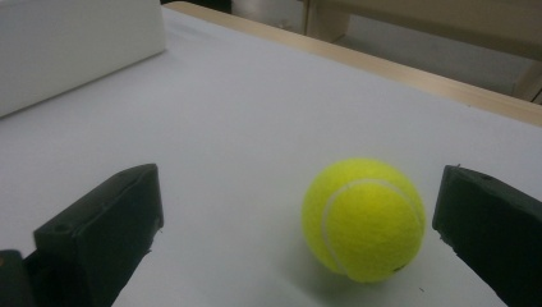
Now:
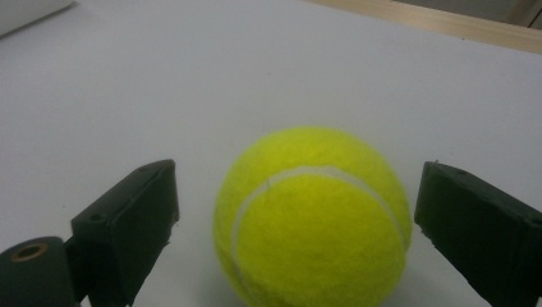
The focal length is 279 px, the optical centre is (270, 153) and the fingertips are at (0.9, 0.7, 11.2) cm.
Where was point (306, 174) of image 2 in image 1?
[369, 182]
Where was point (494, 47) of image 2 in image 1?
[494, 115]
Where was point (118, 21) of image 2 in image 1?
[197, 66]
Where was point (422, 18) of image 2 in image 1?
[437, 85]
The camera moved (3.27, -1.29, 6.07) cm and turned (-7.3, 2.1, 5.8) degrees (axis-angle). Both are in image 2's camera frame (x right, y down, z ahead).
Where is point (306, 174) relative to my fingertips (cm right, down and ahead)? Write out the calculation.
In image 1: (369, 182)
Lens distortion: small
Without the rotation = (369, 182) rotated by (7.3, -2.1, -5.8) degrees = (358, 137)
Parallax in x = 358 − 306 = 52 px
Pixels from centre = 358 − 270 = 88 px
Depth = (focal length × move right − pixels from centre × move ahead) ÷ parallax = (279 × 3.27 − 88 × 6.07) ÷ 52 = (912.33 − 534.16) ÷ 52 = 378.17 ÷ 52 = 7.3 cm
Right of the camera = (x − centre x) × depth ÷ focal length = (306 − 270) × 7.3 ÷ 279 = 0.9 cm
Down from the camera = (y − centre y) × depth ÷ focal length = (174 − 153) × 7.3 ÷ 279 = 0.5 cm
Offset = (right, down, depth) − fingertips = (0.9, 0.5, 7.3) − (0.9, 0.7, 11.2) = (0.0, -0.2, -3.9) cm
Between the fingers? maybe
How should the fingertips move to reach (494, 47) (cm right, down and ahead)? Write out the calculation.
In image 1: (494, 115)
Lens distortion: small, but the shift is too small to rely on once the turn is undone
Depth by eye ≈ 22.9 cm
Right of the camera ≈ 18.6 cm
Down from the camera ≈ -8.7 cm
Offset = (right, down, depth) − fingertips = (18.6, -8.7, 22.9) − (0.9, 0.7, 11.2) = (17.7, -9.4, 11.7) cm
Between the fingers? no
